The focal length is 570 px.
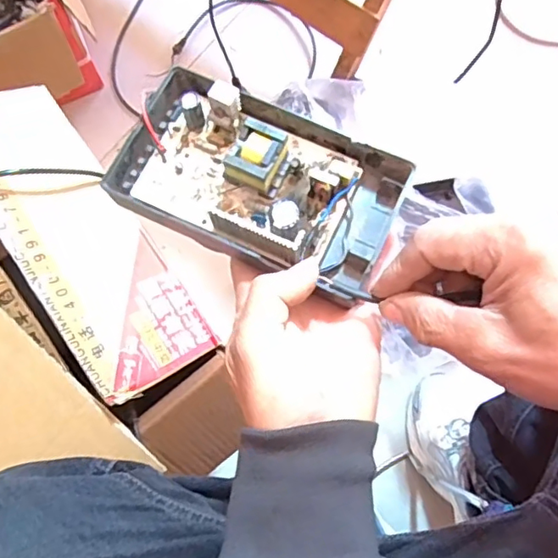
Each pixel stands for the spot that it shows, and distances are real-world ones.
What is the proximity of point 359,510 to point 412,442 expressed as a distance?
0.487 metres

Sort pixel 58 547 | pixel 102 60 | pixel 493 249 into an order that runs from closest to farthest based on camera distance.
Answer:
pixel 493 249 → pixel 58 547 → pixel 102 60

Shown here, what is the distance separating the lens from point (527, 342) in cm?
24.9

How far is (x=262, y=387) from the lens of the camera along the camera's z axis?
281mm

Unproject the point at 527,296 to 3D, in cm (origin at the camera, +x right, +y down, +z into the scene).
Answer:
(10.7, 0.7, 24.5)

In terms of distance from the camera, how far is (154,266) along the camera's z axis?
521 millimetres

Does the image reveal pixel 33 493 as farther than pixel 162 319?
No

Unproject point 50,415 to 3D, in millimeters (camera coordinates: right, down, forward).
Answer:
(-188, 112, 467)

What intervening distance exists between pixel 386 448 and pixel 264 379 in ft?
1.745

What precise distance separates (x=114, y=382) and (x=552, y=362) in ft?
1.082

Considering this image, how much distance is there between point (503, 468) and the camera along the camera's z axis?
0.559 metres

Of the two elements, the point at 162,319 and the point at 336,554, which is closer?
the point at 336,554

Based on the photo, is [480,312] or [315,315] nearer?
[480,312]

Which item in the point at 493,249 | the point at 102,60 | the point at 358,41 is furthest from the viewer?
the point at 102,60

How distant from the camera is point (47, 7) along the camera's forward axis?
0.671 m

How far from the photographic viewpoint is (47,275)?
18.62 inches

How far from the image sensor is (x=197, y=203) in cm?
35.2

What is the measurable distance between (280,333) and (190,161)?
0.134 meters

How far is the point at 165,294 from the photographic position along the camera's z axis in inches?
20.25

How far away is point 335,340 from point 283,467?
2.92 inches

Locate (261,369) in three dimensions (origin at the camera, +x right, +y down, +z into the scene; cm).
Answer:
(-0.9, 4.5, 28.4)

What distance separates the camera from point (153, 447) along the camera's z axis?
0.509 metres

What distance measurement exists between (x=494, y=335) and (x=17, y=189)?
16.30 inches
